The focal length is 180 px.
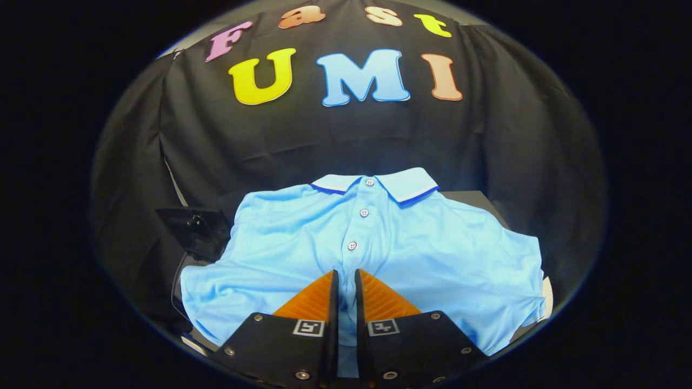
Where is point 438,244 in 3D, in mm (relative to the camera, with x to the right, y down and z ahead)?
(88, 49, 157)

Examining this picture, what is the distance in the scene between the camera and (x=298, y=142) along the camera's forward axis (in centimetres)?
71.2

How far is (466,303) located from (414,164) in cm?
76.8

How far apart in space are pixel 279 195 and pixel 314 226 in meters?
0.088

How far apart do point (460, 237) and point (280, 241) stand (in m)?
0.193

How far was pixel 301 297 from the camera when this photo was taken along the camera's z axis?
9.4 centimetres

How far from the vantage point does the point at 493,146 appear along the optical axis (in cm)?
56.7

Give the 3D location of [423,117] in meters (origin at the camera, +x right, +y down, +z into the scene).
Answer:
(0.310, -0.411, 0.627)

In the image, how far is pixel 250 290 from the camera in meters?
0.119

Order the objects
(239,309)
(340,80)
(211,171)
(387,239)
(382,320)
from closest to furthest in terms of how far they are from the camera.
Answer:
1. (382,320)
2. (239,309)
3. (387,239)
4. (340,80)
5. (211,171)

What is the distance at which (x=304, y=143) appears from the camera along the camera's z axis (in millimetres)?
719

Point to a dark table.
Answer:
(475,196)

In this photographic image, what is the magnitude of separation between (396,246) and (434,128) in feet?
2.357

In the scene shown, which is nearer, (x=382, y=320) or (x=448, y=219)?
(x=382, y=320)

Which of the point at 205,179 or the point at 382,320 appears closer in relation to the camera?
the point at 382,320

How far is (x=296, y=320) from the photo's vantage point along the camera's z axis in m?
0.065

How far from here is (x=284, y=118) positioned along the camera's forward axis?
0.642 meters

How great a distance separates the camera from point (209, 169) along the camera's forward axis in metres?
0.661
